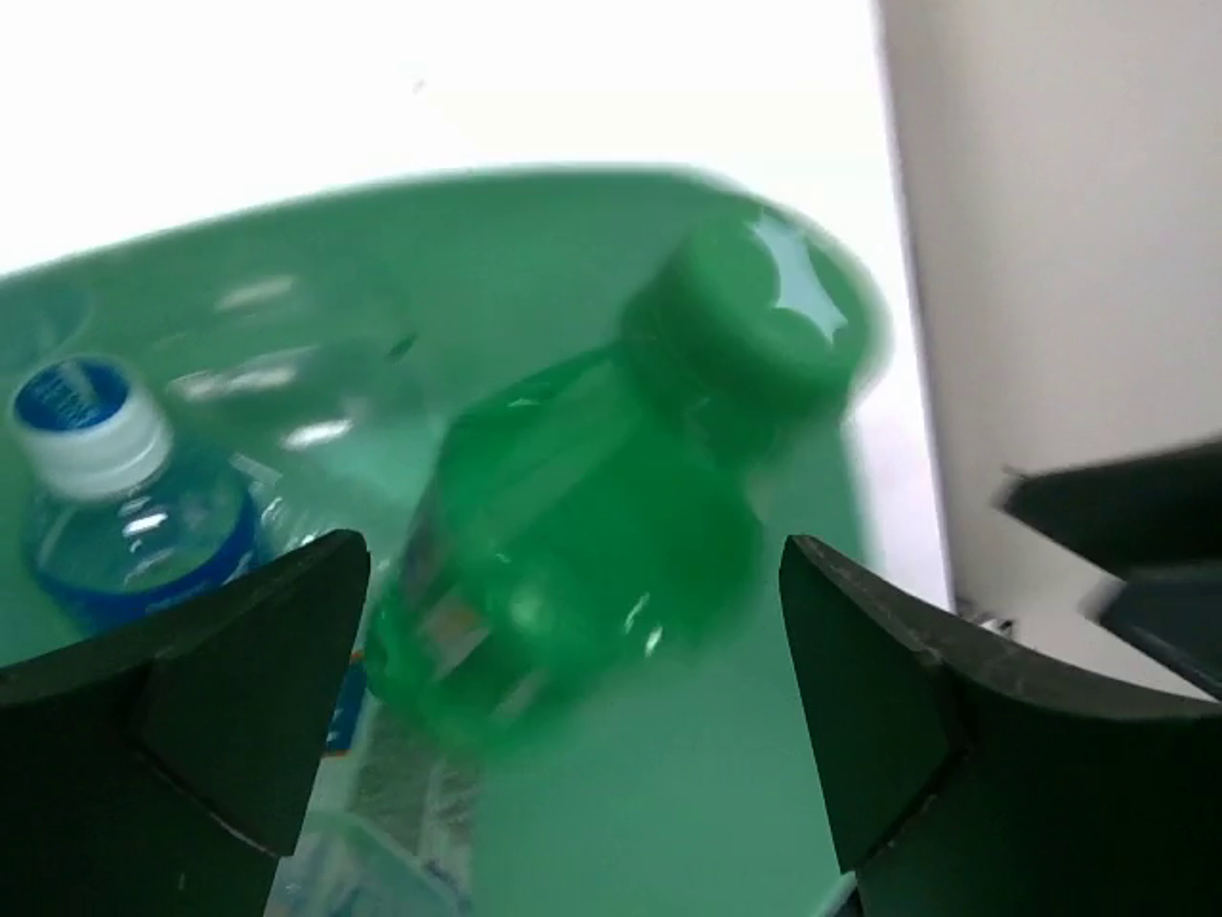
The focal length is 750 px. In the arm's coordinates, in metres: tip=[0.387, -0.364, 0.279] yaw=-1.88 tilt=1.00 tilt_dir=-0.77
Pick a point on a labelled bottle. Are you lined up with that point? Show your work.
Labelled bottle: at (142, 520)
Spot straight below the gripper: (286, 487)
Error right in the picture ≈ -0.068 m
Error up in the picture ≈ -0.001 m
Picture right, in the arm's axes = (cos(yaw), sin(yaw)) = (cos(-1.88), sin(-1.88)) = (-0.304, -0.953)
Picture up, in the arm's axes = (-sin(yaw), cos(yaw)) = (0.953, -0.304)
Move = error right · picture right + error up · picture up = -0.068 · (-0.304, -0.953) + (-0.001) · (0.953, -0.304) = (0.020, 0.065) m
Goal = tip + move = (0.387, -0.364) + (0.020, 0.065) = (0.407, -0.299) m
Length of the move = √(0.020² + 0.065²) = 0.068 m
Lined up (within 0.02 m)? 0.068 ≥ 0.02, so no
